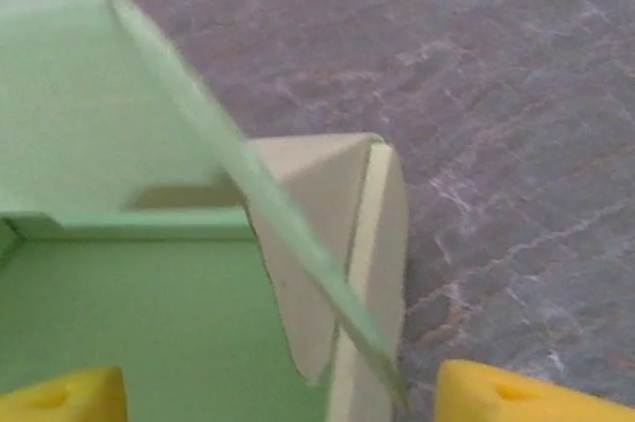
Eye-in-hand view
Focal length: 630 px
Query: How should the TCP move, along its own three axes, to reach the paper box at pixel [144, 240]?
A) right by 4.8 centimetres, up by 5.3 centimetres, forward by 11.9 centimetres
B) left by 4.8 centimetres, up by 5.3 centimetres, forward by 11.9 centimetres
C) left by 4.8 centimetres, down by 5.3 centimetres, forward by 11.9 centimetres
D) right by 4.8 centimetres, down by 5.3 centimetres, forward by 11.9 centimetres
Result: C) left by 4.8 centimetres, down by 5.3 centimetres, forward by 11.9 centimetres
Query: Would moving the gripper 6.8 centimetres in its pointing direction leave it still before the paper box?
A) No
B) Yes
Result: B) Yes
